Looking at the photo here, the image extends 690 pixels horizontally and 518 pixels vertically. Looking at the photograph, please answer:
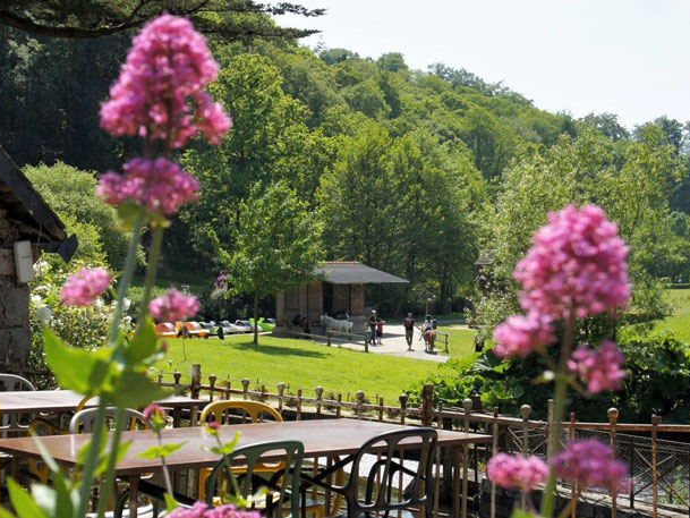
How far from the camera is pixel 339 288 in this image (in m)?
46.7

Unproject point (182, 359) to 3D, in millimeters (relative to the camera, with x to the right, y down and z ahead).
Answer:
(-4655, 2898, 27028)

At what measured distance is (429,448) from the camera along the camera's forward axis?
18.1ft

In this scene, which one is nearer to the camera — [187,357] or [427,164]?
[187,357]

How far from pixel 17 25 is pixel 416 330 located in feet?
131

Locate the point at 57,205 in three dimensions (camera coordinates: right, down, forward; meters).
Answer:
(-11.76, -2.18, 38.43)

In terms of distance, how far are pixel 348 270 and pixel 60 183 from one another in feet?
48.5

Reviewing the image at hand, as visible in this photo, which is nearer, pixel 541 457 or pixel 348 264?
pixel 541 457

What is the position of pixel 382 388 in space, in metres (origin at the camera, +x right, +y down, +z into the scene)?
(0.98, 3.40, 24.75)

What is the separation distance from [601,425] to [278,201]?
99.3ft

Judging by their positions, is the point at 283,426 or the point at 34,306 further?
the point at 34,306

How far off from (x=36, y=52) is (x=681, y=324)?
3694 cm

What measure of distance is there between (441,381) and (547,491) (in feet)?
49.8

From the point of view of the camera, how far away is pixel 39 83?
51.8 m

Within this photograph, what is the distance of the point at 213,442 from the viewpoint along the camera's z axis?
5152 millimetres

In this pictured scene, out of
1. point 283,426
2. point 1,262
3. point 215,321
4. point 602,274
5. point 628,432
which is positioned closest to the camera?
point 602,274

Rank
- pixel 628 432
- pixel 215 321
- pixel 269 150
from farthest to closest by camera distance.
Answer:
pixel 269 150 → pixel 215 321 → pixel 628 432

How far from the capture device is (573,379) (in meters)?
1.13

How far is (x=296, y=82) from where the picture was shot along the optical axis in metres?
75.4

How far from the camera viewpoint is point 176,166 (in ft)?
4.47

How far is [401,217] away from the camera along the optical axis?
6003 centimetres

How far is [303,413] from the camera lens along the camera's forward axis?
52.5ft

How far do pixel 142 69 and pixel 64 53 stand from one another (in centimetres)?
5434
